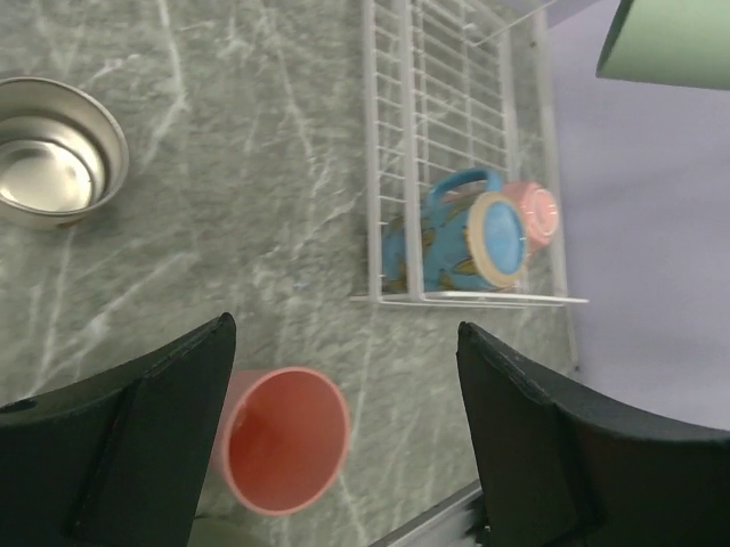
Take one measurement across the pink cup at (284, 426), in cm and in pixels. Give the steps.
True size ≈ 8.6 cm
Edges: (264, 514), (299, 367)
Apparent size = √((299 - 264)² + (514 - 367)²) = 151 px
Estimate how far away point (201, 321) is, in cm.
36.9
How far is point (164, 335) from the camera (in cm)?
35.0
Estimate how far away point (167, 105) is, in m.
0.367
